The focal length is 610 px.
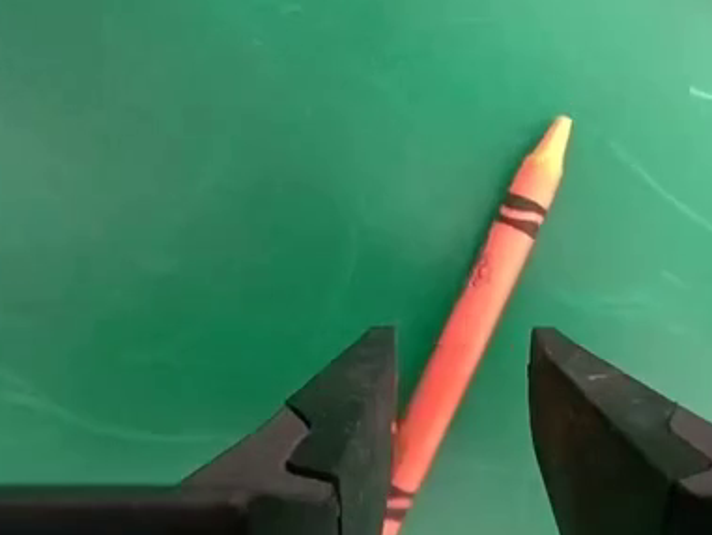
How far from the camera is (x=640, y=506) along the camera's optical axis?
0.065 metres

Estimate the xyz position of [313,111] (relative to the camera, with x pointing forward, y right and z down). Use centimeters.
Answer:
(12.0, -0.8, -3.1)

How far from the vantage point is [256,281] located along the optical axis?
0.122 metres

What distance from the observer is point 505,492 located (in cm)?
12.6

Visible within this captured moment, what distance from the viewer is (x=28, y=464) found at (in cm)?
12.3

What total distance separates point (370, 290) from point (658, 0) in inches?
3.37

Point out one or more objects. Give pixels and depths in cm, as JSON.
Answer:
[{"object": "green felt table", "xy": [105, 150], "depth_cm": 12.0}, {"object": "lone thin orange wax crayon", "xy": [477, 307], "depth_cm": 11.8}]

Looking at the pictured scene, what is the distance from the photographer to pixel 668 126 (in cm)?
12.2

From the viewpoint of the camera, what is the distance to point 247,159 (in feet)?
0.396

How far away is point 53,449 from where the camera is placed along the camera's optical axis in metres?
0.123

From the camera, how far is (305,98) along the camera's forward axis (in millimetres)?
120

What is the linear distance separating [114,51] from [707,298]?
5.14 inches

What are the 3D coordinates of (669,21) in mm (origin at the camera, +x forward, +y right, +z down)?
(121, 66, -52)

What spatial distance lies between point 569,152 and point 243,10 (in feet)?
0.231
